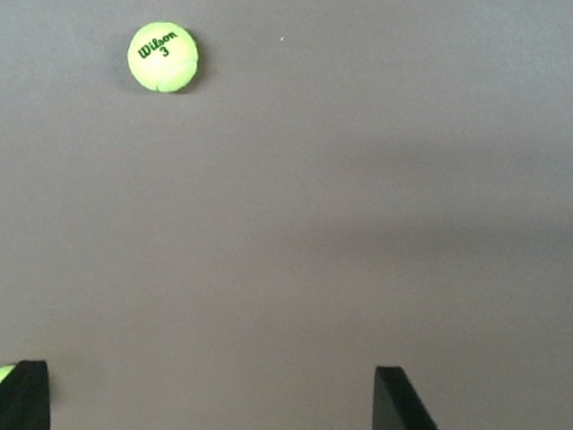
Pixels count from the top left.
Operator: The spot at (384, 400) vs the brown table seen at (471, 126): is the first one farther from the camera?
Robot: No
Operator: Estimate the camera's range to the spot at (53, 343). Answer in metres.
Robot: Looks like 0.628 m.
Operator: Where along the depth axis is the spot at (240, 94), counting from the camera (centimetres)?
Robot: The spot at (240, 94) sits about 57.9 cm away.
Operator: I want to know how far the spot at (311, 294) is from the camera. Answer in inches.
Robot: Somewhere near 25.0 in.
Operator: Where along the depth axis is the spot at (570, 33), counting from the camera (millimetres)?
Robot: Estimated at 589 mm.
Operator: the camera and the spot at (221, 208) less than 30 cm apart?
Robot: No
